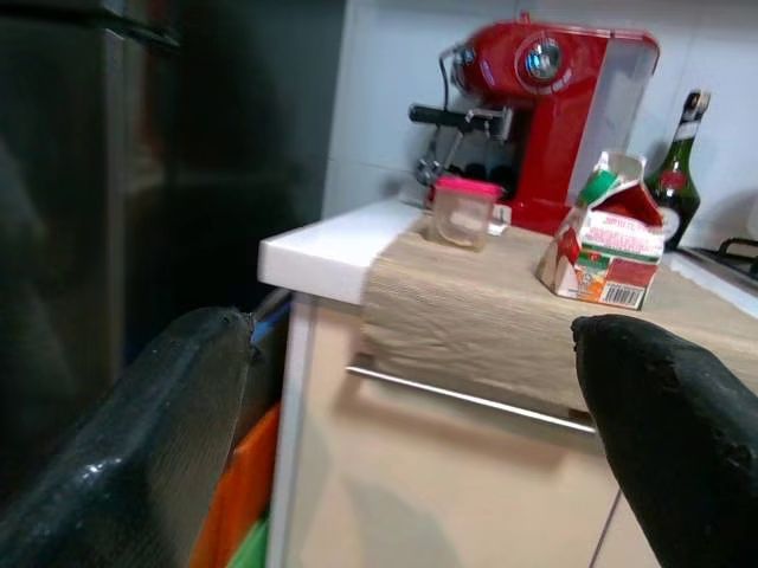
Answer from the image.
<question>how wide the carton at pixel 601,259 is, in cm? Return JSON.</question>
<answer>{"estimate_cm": 7}</answer>
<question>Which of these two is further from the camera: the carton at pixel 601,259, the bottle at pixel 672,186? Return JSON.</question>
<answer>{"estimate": "bottle"}</answer>
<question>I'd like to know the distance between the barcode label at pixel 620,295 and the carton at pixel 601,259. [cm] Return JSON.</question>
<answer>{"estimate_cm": 3}</answer>
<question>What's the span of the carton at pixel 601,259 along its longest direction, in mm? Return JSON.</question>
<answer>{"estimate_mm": 105}</answer>
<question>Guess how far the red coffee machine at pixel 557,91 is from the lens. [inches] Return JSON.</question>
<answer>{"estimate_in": 25}</answer>
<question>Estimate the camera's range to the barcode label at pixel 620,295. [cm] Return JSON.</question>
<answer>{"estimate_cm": 37}</answer>
